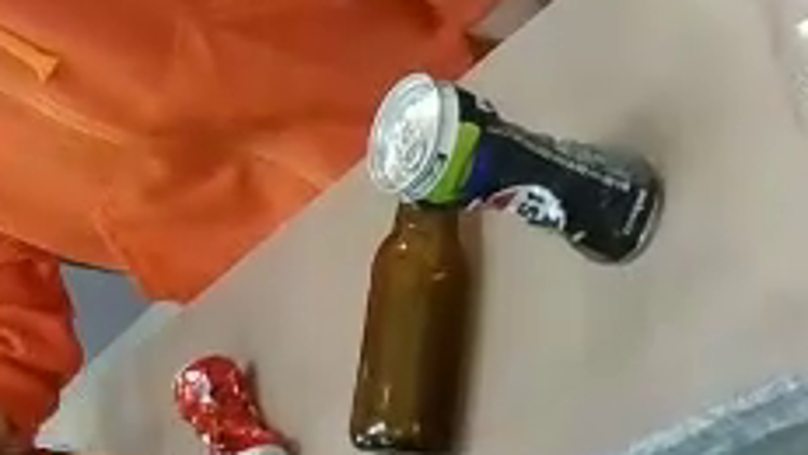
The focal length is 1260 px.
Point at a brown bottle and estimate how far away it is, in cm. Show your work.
Pixel: (417, 274)
Edges: (366, 324), (466, 337)
Apparent size = √((466 − 366)² + (337 − 324)²) = 101 px
True size ≈ 5.5 cm
Distance from the camera = focal length × true size ÷ apparent size = 1260 × 5.5 ÷ 101 = 68.6 cm
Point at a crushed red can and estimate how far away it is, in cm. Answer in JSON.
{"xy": [218, 404], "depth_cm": 86.2}
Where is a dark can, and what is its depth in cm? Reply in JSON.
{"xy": [442, 148], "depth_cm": 51.9}
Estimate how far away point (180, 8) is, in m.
0.86
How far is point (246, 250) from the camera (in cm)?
101.0
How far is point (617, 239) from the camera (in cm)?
56.9
